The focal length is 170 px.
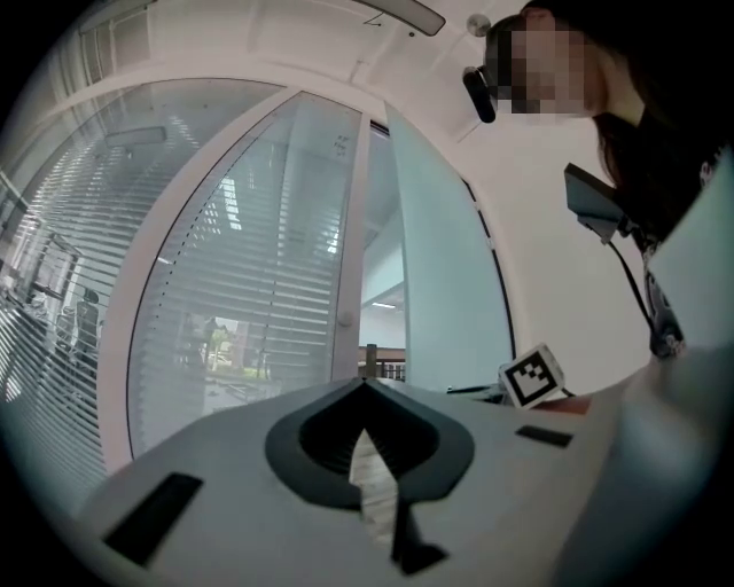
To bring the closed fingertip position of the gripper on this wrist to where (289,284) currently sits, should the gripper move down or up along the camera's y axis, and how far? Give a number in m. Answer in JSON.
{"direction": "up", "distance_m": 0.073}

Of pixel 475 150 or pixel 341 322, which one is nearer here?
pixel 341 322

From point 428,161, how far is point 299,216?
3.795 feet

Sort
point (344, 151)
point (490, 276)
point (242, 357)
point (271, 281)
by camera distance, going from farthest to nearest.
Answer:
point (490, 276)
point (344, 151)
point (271, 281)
point (242, 357)

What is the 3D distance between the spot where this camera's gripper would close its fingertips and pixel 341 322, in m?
0.25

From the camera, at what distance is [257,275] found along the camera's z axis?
313 millimetres

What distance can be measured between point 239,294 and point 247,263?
0.219 feet

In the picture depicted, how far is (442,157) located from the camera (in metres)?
1.01

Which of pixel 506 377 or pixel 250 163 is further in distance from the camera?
pixel 250 163

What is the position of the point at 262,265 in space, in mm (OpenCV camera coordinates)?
(-214, -59, 322)

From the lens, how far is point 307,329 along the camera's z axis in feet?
1.08

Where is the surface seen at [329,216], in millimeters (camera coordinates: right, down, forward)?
(-96, -207, 428)

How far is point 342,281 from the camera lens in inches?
15.23

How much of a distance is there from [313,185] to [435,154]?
1122mm

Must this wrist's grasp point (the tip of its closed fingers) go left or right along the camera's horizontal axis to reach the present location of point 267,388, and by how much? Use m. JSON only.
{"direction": "left", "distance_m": 0.186}

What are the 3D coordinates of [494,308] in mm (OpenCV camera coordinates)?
(731, 84, 852)

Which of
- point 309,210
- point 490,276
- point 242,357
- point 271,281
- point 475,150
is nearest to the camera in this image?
point 242,357

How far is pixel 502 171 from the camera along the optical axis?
1.11 meters

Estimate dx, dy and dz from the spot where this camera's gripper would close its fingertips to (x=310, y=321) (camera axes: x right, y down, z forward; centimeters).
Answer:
(-12.0, 0.1, 22.5)

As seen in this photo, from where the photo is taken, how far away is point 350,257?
41.4 centimetres

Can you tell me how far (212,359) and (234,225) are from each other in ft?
0.92

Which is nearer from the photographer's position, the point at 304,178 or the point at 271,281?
the point at 271,281

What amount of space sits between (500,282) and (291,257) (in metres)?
1.07

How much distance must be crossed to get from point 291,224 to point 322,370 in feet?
1.10

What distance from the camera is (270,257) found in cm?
33.4

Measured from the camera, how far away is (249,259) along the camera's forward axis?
313 mm

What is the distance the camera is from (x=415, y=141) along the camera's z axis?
0.96m
